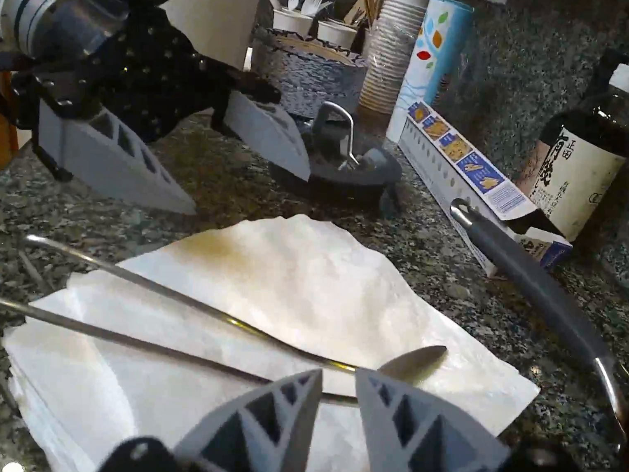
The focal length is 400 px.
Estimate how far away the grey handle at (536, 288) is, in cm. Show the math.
Actual size ≈ 15.7 cm
Edges: (484, 217), (627, 413)
Apparent size = sqrt((627 - 484)^2 + (413 - 217)^2) = 243 px
Distance from the camera = focal length * actual size / apparent size = 400 * 15.7 / 243 = 25.8 cm
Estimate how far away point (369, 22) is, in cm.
88.4
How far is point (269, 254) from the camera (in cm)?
22.2
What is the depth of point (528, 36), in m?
0.572
